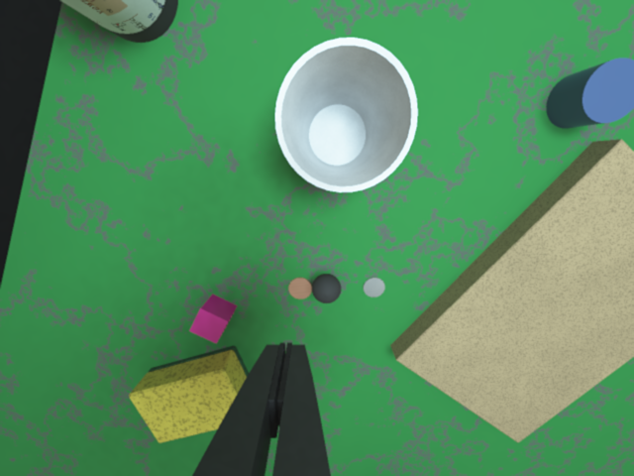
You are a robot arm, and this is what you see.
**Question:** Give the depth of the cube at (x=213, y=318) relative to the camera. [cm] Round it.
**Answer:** Around 24 cm.

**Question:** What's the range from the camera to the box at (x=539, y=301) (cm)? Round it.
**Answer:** Around 23 cm.

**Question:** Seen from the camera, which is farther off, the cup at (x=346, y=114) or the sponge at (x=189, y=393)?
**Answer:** The sponge.

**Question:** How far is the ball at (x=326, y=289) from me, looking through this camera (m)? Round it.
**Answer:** Around 0.23 m.

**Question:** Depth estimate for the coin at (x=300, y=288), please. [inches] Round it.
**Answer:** Around 10 in.

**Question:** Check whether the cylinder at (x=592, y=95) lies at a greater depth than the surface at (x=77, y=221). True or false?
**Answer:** False.

